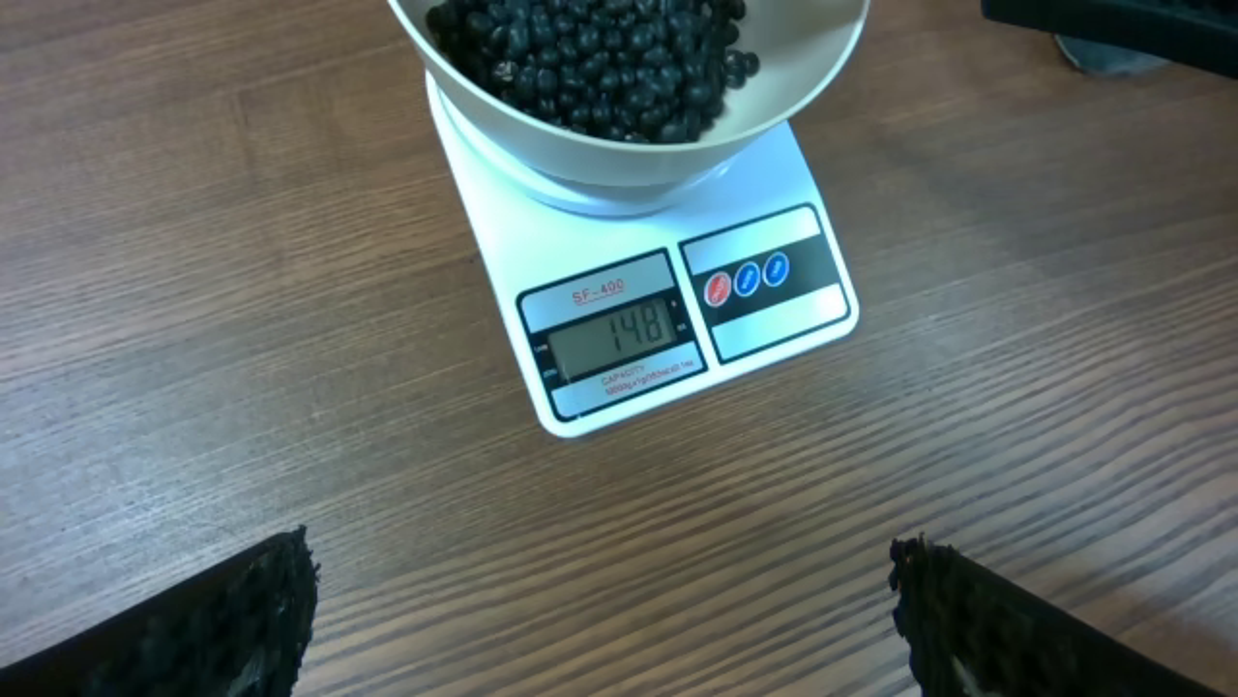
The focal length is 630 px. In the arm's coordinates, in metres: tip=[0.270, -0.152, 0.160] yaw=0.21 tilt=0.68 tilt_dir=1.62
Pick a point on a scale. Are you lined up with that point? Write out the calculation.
Scale: pixel (776, 308)
Going straight down, the gripper lands at: (562, 517)
Offset right in the picture ~ 0.090 m
Offset up in the picture ~ 0.089 m
Picture right, in the arm's axes = (cos(yaw), sin(yaw)) = (cos(0.21), sin(0.21)) = (0.978, 0.208)
Picture up, in the arm's axes = (-sin(yaw), cos(yaw)) = (-0.208, 0.978)
Move = offset right * picture right + offset up * picture up = 0.090 * (0.978, 0.208) + 0.089 * (-0.208, 0.978) = (0.070, 0.106) m
New position = tip + move = (0.270, -0.152) + (0.070, 0.106) = (0.340, -0.046) m
Length of the move = sqrt(0.070**2 + 0.106**2) = 0.127 m
Lined up (within 0.02 m)? 0.127 >= 0.02, so no
